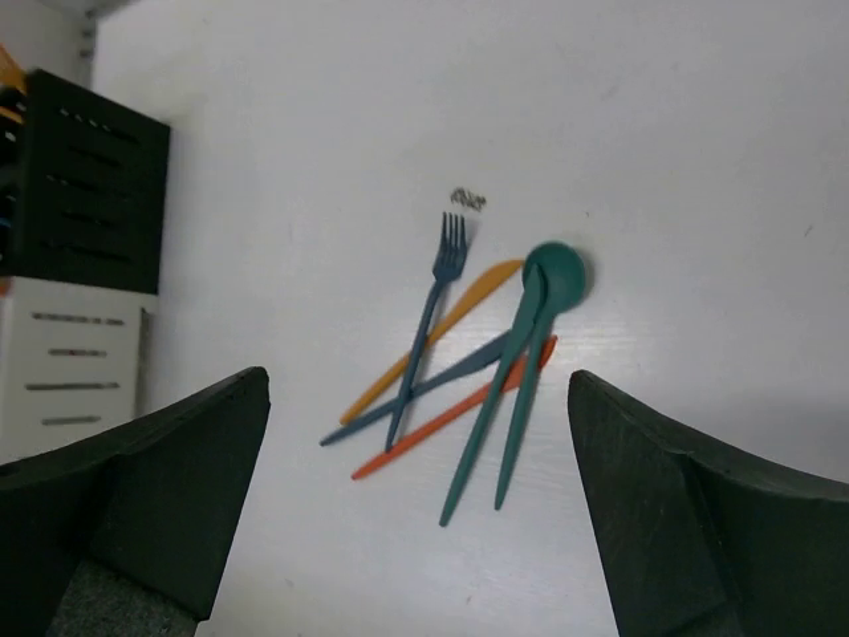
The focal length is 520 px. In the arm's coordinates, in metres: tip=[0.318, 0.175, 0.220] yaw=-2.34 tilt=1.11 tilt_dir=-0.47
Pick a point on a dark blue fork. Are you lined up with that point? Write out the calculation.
Dark blue fork: at (449, 262)
Where the gripper would land, going straight down: (599, 390)
Error right in the image: about -0.101 m
Error up in the image: about 0.091 m
Image right, in the arm's axes = (cos(yaw), sin(yaw)) = (cos(-2.34), sin(-2.34)) = (-0.696, -0.718)
Image up, in the arm's axes = (-sin(yaw), cos(yaw)) = (0.718, -0.696)
Move = error right * image right + error up * image up = -0.101 * (-0.696, -0.718) + 0.091 * (0.718, -0.696) = (0.136, 0.009) m
Goal = tip + move = (0.318, 0.175) + (0.136, 0.009) = (0.454, 0.184) m
Length of the move = sqrt(0.136^2 + 0.009^2) = 0.136 m
Lined up (within 0.02 m)? 0.136 >= 0.02, so no
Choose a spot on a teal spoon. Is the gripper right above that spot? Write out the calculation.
Teal spoon: at (555, 259)
Where the gripper would land, going straight down: (599, 390)
Error right in the image: about -0.020 m
Error up in the image: about 0.081 m
Image right, in the arm's axes = (cos(yaw), sin(yaw)) = (cos(-2.34), sin(-2.34)) = (-0.696, -0.718)
Image up, in the arm's axes = (-sin(yaw), cos(yaw)) = (0.718, -0.696)
Move = error right * image right + error up * image up = -0.020 * (-0.696, -0.718) + 0.081 * (0.718, -0.696) = (0.072, -0.042) m
Goal = tip + move = (0.318, 0.175) + (0.072, -0.042) = (0.390, 0.133) m
Length of the move = sqrt(0.072^2 + (-0.042)^2) = 0.083 m
Lined up (within 0.02 m)? 0.083 >= 0.02, so no
